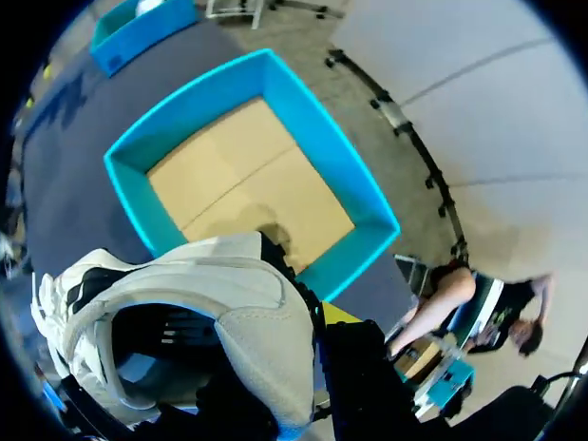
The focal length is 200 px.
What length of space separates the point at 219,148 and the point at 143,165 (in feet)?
0.516

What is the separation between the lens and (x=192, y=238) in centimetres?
34.1

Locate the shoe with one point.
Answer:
(180,291)

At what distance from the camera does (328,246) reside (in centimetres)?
39.9

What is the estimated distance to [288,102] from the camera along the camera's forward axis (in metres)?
0.301

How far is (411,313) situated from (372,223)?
646 millimetres

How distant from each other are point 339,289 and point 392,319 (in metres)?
0.334

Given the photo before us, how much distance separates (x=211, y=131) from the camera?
0.345 meters

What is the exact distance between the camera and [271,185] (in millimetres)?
374

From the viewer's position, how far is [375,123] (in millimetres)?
1327

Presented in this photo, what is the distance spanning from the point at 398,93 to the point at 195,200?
5.166ft

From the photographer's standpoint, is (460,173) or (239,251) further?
(460,173)

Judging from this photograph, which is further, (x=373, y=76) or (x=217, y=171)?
(x=373, y=76)

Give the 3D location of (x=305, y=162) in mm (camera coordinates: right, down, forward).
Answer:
(22, -116, 387)

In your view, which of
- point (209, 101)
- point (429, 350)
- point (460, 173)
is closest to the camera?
point (209, 101)

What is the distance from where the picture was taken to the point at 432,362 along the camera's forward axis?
0.817 meters

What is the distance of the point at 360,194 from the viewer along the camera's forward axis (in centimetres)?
31.5

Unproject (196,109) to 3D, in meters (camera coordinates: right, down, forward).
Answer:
(-0.169, -0.189, 0.274)
